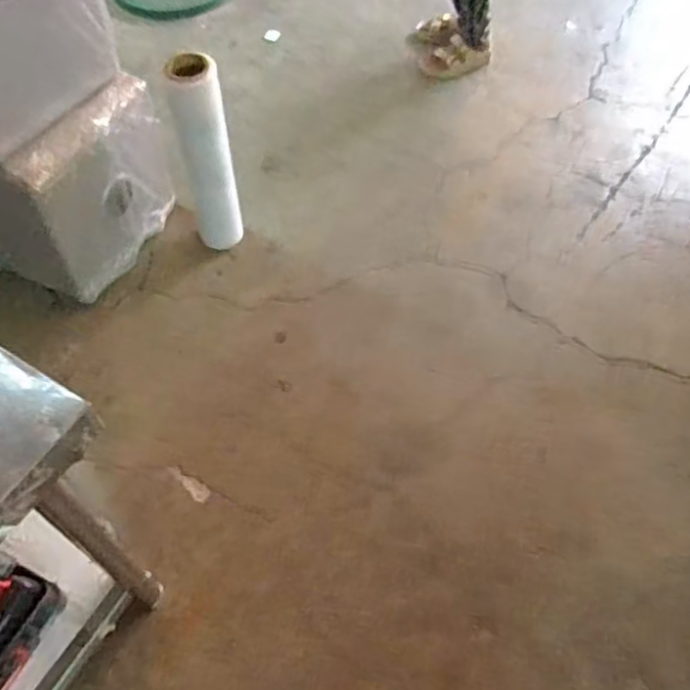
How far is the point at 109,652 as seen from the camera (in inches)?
47.11

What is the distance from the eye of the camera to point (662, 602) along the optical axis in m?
1.318

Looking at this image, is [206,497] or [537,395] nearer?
[206,497]

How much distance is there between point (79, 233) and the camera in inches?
59.35

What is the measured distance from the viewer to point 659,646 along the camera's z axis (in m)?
1.294

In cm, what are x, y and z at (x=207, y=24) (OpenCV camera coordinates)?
(-46.8, -109.2, 226.8)

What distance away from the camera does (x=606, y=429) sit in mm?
1474

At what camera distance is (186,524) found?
52.38 inches

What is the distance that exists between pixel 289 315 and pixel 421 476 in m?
0.491

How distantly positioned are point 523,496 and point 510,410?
0.188 m

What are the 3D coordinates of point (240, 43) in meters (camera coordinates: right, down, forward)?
(-0.350, -1.014, 2.237)

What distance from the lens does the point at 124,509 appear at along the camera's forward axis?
1.350 m

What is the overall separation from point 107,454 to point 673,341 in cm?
132.4

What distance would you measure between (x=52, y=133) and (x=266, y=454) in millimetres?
808

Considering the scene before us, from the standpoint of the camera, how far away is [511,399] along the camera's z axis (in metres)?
1.493

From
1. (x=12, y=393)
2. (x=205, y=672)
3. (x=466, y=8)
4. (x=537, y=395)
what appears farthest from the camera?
(x=466, y=8)

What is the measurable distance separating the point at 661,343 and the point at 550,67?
1.091m

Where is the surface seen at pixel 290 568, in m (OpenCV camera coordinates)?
(-0.106, 0.438, 1.304)

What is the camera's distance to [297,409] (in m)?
1.512

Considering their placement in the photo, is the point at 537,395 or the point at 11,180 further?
the point at 537,395

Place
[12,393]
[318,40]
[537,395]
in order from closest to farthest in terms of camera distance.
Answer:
[12,393] < [537,395] < [318,40]

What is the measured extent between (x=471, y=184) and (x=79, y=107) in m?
1.018

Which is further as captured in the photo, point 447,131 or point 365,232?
point 447,131
